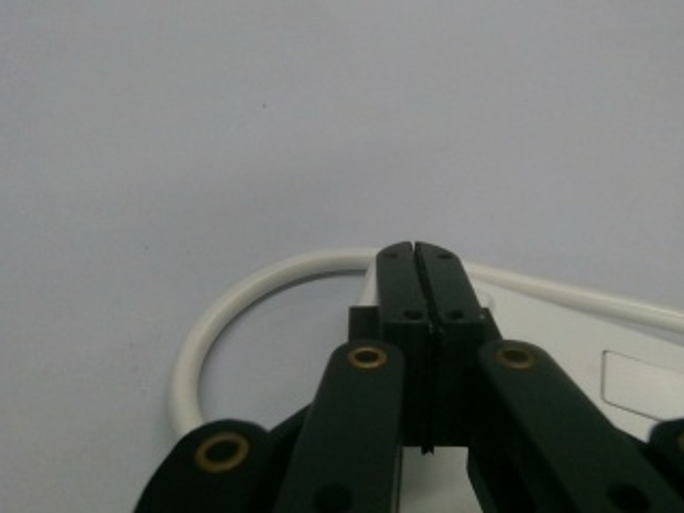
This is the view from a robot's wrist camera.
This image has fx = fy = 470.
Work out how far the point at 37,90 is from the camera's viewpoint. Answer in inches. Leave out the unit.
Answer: 7.6
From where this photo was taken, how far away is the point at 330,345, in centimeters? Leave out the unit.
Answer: 13.6
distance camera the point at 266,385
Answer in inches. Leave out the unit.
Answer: 5.1
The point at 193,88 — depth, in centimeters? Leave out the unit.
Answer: 19.8
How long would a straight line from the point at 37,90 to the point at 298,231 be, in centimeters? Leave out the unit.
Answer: 12.9
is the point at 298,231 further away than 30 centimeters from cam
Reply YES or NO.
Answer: NO
